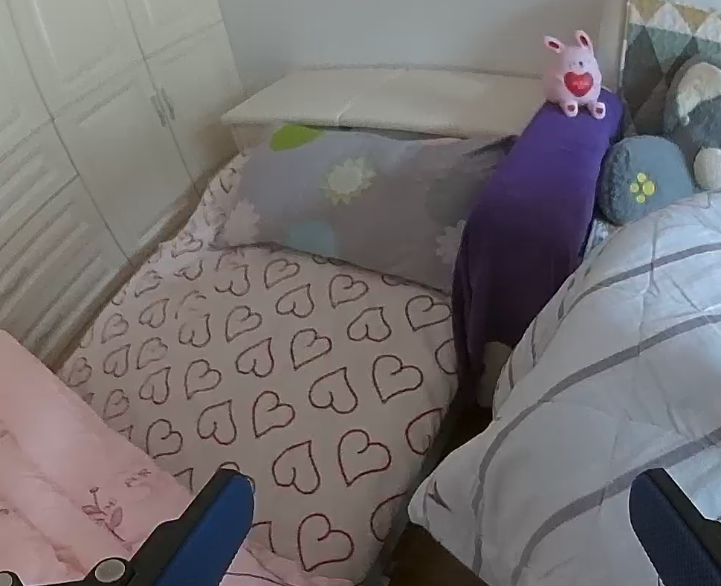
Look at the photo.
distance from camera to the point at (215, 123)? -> 1717mm
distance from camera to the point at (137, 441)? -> 784mm
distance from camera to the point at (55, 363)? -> 1337mm
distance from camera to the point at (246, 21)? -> 1522mm
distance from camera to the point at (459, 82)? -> 1186mm
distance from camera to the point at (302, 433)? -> 722mm
